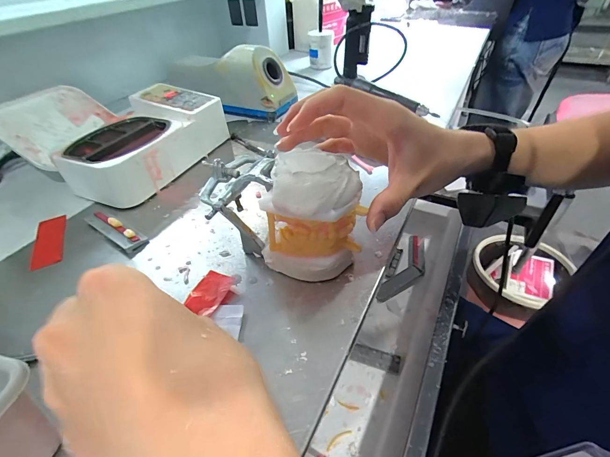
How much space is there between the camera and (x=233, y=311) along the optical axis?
0.766ft

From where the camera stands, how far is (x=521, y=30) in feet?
3.52

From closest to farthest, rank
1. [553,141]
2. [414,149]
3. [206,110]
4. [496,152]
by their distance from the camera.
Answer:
1. [414,149]
2. [496,152]
3. [553,141]
4. [206,110]

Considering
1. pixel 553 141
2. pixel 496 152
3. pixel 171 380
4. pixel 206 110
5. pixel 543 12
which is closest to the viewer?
pixel 171 380

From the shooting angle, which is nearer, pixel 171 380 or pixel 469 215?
pixel 171 380

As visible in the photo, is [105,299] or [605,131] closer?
[105,299]

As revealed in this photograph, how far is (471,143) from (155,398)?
0.899ft

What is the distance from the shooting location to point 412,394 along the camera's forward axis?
32.5 cm

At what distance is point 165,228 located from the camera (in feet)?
1.04

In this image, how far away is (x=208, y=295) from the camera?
0.24 m

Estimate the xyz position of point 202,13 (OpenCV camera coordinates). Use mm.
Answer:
(-207, -436, 637)

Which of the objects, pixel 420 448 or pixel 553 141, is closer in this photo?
pixel 420 448

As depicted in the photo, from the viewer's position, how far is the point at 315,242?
239 millimetres

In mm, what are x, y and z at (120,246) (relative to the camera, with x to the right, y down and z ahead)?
(-172, 17, 293)

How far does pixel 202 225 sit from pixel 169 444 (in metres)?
0.24

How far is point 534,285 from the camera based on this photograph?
0.90 metres

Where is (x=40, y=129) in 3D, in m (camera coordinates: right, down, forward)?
(-0.334, -0.126, 0.397)

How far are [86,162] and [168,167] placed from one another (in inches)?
3.19

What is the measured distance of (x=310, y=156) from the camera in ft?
0.76

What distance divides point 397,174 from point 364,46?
444 millimetres

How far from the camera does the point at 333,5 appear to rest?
2.579 ft

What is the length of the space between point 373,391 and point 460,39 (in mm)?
1136

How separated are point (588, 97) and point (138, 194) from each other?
152.9cm
